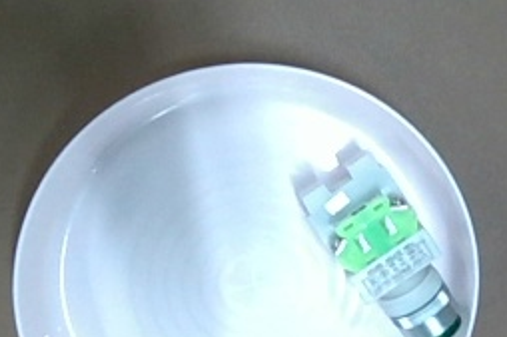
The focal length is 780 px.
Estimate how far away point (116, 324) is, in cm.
31.5
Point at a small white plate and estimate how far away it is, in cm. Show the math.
Pixel: (192, 332)
Opposite edges: (14, 305), (474, 236)
Span in the image = sqrt((474 - 14)^2 + (305 - 236)^2) = 465 px
Real span: about 18.3 cm
Depth = focal length * real span / span in the image = 780 * 18.3 / 465 = 30.7 cm
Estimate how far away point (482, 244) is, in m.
0.339
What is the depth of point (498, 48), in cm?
31.9
